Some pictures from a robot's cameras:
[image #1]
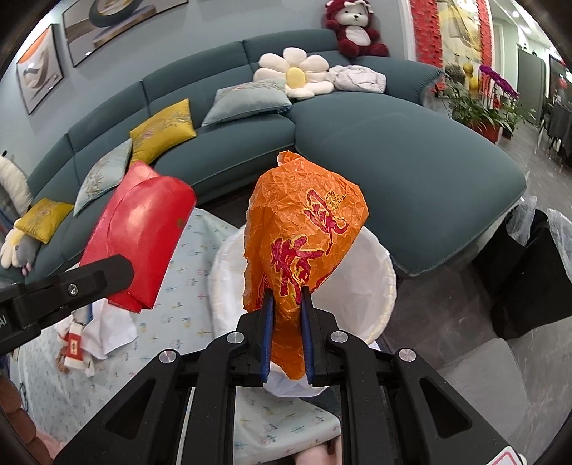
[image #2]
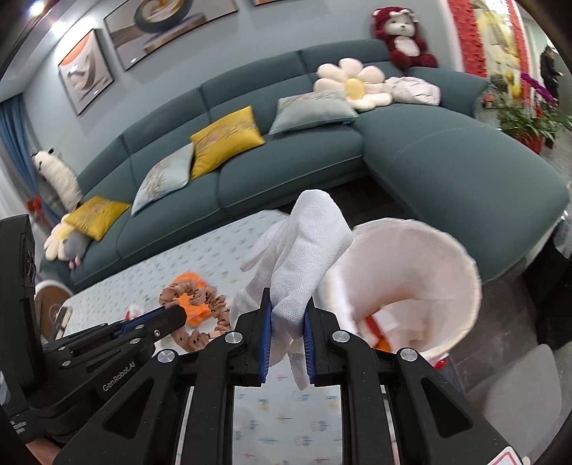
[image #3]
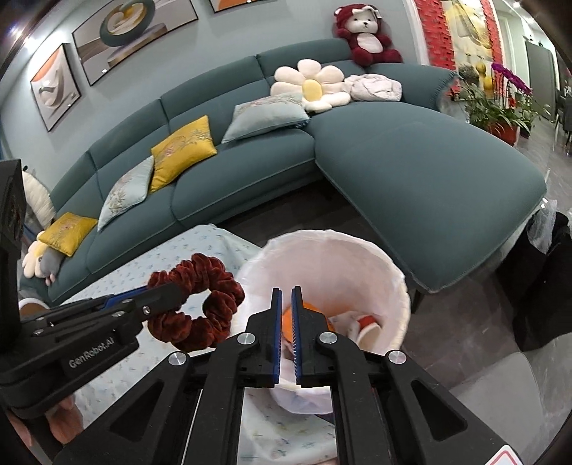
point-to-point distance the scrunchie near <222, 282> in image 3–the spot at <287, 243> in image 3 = 202 mm
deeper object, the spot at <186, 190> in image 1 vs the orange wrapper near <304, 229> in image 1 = The spot at <186, 190> in image 1
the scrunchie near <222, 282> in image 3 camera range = 174 mm
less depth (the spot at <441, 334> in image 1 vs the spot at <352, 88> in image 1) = The spot at <441, 334> in image 1
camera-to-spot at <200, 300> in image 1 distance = 315 mm
